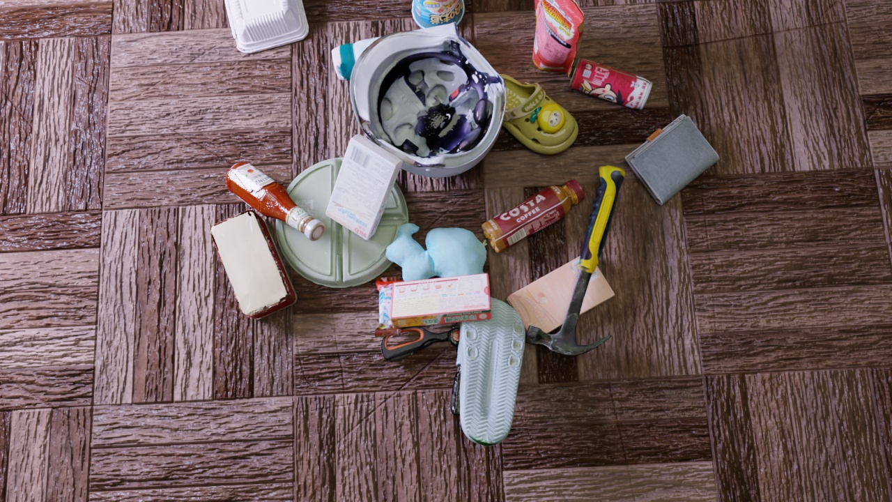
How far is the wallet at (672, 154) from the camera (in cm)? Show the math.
Endpoints: (642, 181), (703, 134)
Real size ≈ 13.1 cm
Size in the image = √((703 - 642)² + (181 - 134)²) = 77 px
Focal length ≈ 640 px
Distance from the camera = focal length · real size / size in the image = 640 · 13.1 / 77 = 108.9 cm
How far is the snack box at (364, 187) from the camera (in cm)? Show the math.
Endpoints: (378, 145), (346, 227)
Real size ≈ 14.0 cm
Size in the image = √((378 - 346)² + (227 - 145)²) = 88 px
Distance from the camera = focal length · real size / size in the image = 640 · 14.0 / 88 = 101.8 cm
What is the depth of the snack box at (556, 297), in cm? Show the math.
Endpoints: (521, 319), (601, 272)
Real size ≈ 15.2 cm
Size in the image = √((601 - 521)² + (319 - 272)²) = 93 px
Distance from the camera = focal length · real size / size in the image = 640 · 15.2 / 93 = 104.6 cm
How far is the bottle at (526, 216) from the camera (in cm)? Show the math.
Endpoints: (487, 240), (581, 187)
Real size ≈ 17.9 cm
Size in the image = √((581 - 487)² + (240 - 187)²) = 108 px
Distance from the camera = focal length · real size / size in the image = 640 · 17.9 / 108 = 106.1 cm
